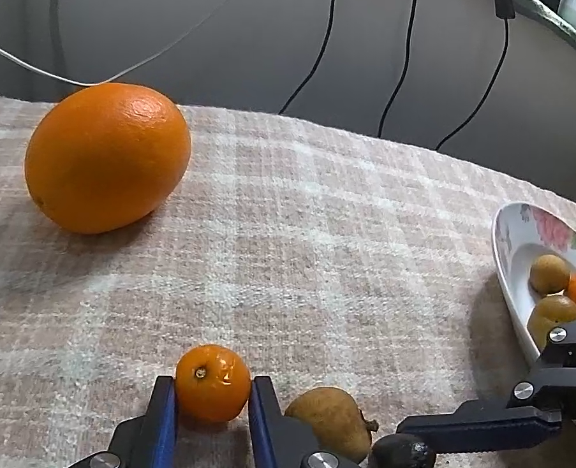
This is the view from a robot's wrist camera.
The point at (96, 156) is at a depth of 0.131 m.
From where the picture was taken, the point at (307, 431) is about 0.089 m away.
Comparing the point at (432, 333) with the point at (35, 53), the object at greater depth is the point at (35, 53).
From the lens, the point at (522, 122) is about 0.458 m away.
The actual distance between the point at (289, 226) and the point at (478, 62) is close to 0.369 m.
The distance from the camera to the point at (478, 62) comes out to 0.397 m.
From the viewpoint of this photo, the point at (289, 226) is 0.195 m away.
